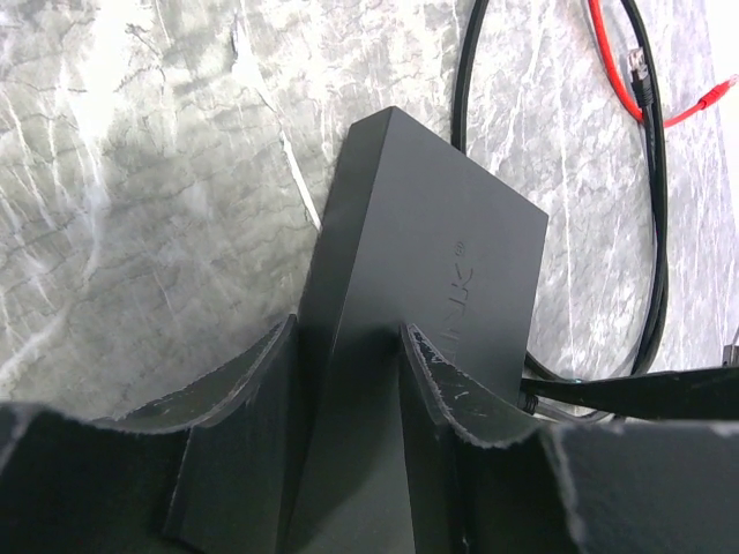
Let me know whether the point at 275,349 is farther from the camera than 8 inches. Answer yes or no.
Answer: no
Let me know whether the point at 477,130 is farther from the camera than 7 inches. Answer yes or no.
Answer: yes
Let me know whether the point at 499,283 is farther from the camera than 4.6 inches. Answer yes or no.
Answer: yes
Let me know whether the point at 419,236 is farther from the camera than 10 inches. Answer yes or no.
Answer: no
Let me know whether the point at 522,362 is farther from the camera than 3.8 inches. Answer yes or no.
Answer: yes
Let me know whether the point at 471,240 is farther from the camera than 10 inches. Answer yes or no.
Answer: no
